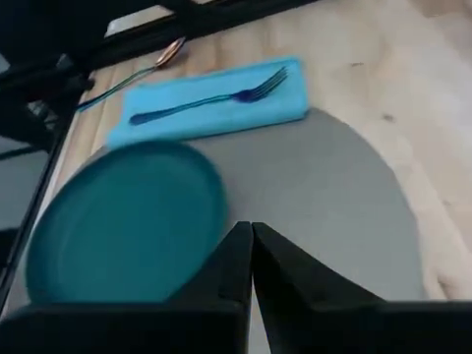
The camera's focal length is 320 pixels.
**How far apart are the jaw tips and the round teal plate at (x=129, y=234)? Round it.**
22 cm

